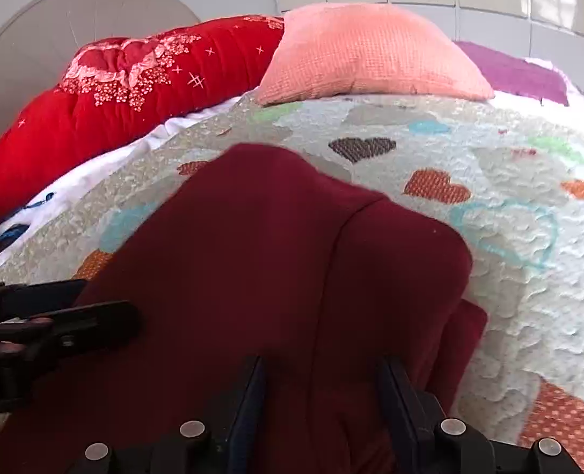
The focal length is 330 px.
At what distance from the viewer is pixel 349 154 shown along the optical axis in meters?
0.360

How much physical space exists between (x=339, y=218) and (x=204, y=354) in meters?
0.086

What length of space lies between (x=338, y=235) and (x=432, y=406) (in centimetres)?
8.8

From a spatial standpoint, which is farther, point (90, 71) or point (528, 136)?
point (90, 71)

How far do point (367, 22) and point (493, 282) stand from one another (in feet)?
1.714

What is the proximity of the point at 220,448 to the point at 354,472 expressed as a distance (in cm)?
5.0

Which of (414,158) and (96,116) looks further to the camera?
(96,116)

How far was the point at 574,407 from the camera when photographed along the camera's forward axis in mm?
105

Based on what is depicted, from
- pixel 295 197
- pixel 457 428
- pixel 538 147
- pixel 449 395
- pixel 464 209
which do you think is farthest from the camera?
pixel 538 147

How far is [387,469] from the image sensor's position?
8.8 cm

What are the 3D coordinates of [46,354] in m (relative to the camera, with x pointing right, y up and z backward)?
(-0.088, -0.037, -0.088)

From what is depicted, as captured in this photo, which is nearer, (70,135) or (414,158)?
(414,158)

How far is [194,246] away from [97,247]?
0.205 metres

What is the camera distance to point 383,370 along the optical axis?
9.6 cm

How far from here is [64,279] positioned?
26.9 centimetres

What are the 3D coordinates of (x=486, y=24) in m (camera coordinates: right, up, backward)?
(1.036, 1.252, -1.339)

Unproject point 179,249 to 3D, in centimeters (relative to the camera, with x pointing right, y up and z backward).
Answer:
(-5.9, -0.5, -16.6)

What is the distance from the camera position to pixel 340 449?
8.8cm

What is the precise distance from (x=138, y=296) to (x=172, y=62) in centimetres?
59.9

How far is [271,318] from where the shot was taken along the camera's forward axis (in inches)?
5.04

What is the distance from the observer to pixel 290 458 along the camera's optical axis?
8.7 cm

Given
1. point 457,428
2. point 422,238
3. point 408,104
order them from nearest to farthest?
point 457,428 < point 422,238 < point 408,104

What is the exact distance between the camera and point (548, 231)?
0.688ft
